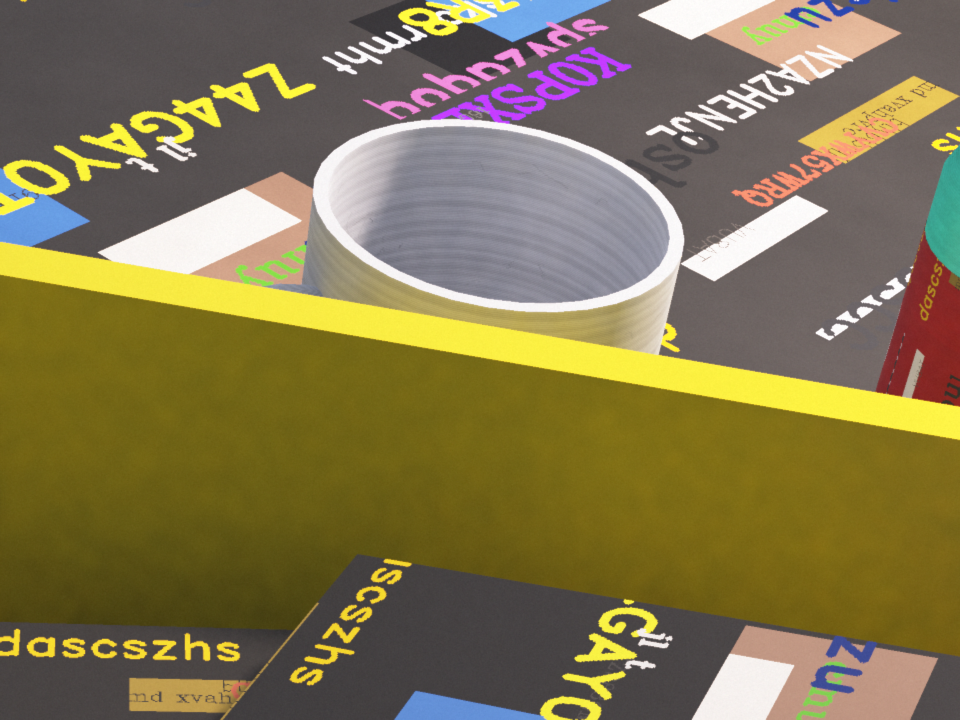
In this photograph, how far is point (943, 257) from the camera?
0.503m

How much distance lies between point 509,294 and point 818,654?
0.646 ft

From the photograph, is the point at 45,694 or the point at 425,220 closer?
the point at 45,694

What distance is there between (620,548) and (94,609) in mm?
103

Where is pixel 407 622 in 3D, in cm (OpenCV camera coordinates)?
(-1.2, 4.3, 36.3)

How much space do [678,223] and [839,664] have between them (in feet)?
0.518

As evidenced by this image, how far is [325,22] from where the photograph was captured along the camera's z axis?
77.4cm

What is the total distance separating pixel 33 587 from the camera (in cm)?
42.9

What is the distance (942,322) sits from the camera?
0.507 metres

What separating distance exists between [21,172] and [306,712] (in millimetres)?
348

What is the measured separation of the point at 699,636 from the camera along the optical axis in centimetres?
35.0

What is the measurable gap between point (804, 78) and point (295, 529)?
0.428 metres

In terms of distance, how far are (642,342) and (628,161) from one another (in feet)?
0.879

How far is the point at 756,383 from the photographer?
1.308ft

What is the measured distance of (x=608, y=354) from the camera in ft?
1.310

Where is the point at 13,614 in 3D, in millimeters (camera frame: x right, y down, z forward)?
(-90, 49, 433)

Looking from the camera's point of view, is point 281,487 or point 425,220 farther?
point 425,220

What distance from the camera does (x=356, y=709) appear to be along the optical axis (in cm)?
34.6

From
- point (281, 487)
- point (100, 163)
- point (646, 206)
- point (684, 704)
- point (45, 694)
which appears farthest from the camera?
point (100, 163)

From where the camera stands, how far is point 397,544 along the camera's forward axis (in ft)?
1.366

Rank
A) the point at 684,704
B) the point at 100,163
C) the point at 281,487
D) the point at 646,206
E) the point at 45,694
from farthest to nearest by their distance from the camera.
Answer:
the point at 100,163, the point at 646,206, the point at 281,487, the point at 45,694, the point at 684,704

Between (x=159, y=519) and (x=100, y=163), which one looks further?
(x=100, y=163)

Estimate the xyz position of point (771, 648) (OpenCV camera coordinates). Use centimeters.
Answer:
(4.5, 4.4, 34.5)
